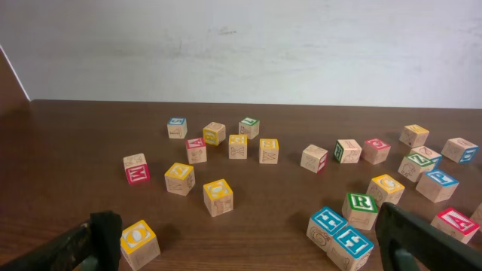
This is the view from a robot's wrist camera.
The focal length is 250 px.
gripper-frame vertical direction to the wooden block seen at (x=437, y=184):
down
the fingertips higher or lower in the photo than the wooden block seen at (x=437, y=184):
lower
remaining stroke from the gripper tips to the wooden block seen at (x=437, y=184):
0.20 m
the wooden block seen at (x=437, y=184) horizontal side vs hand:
right
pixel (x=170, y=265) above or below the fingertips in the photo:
below
